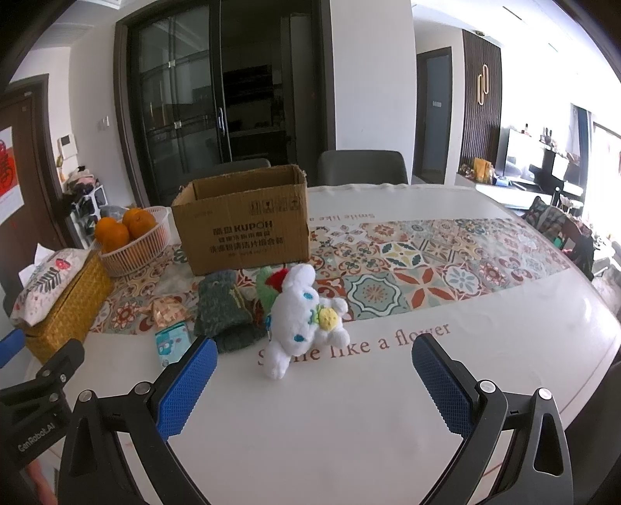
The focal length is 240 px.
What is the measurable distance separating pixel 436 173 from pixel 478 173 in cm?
86.5

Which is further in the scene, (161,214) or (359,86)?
(359,86)

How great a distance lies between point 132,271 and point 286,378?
44.9 centimetres

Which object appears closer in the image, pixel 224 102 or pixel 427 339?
pixel 427 339

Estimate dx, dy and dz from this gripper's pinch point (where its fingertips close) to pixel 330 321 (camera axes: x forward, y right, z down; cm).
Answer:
(13.8, 1.8, 2.5)

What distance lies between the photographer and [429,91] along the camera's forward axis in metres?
2.501

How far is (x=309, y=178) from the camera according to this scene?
1795 millimetres

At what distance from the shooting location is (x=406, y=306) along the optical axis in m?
0.348

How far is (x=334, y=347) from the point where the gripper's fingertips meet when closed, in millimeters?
185

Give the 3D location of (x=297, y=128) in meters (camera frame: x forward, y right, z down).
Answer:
(1.558, -0.119, -1.026)

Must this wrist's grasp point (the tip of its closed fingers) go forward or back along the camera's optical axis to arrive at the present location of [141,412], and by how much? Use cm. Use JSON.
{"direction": "back", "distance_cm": 8.0}

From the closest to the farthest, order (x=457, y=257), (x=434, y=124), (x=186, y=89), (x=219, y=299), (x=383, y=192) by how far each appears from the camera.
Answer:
1. (x=219, y=299)
2. (x=457, y=257)
3. (x=383, y=192)
4. (x=186, y=89)
5. (x=434, y=124)

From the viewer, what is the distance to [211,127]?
1348mm

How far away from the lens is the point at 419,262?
436mm

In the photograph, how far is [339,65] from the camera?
110.5 cm

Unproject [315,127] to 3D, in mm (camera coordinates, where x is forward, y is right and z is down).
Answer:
(1551, 10, -1034)

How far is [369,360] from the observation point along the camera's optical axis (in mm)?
280

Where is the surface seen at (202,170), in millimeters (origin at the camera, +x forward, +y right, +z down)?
(750, -403, -351)

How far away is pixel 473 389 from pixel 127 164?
80.53 inches

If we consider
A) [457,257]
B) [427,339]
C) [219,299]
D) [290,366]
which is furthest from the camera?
[457,257]

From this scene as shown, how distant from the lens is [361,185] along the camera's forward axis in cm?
79.3

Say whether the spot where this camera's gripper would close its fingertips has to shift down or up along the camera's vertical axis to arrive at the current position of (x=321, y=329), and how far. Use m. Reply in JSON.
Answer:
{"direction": "down", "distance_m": 0.033}

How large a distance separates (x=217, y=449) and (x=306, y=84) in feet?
6.232

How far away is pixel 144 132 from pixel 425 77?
3.715 metres

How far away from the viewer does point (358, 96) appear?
4.088 ft

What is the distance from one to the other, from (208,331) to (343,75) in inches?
62.76
